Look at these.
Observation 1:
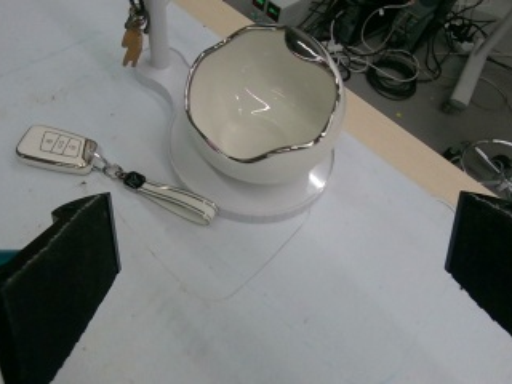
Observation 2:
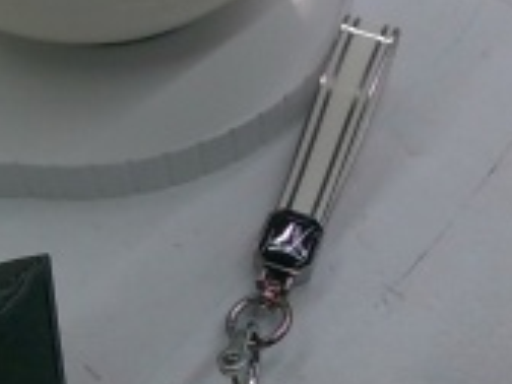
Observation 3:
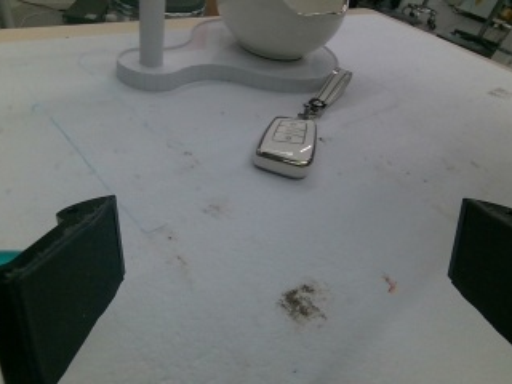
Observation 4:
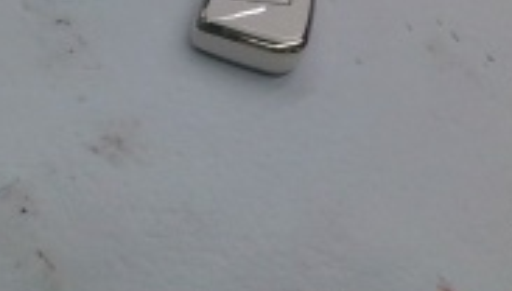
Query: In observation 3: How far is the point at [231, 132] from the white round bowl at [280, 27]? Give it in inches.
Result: 4.8 inches.
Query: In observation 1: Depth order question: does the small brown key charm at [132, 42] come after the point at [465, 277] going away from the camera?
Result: Yes.
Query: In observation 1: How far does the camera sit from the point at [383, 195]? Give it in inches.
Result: 14.0 inches.
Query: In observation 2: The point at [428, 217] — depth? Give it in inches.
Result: 7.5 inches.
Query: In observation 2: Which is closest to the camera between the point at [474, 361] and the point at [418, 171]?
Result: The point at [474, 361].
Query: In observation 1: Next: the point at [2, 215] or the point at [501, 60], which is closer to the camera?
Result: The point at [2, 215].
